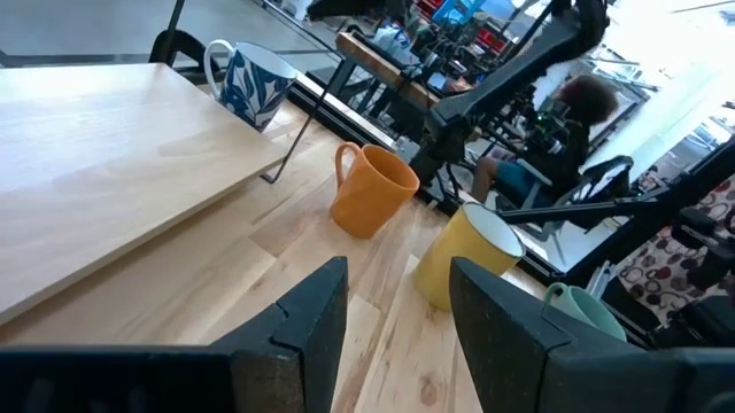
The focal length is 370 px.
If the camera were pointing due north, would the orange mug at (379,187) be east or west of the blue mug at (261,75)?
east

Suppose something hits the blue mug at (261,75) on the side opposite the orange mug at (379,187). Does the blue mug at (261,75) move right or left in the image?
right

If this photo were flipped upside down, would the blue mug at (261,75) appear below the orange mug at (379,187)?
yes

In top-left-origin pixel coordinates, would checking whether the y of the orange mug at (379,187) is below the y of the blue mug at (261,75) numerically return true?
no

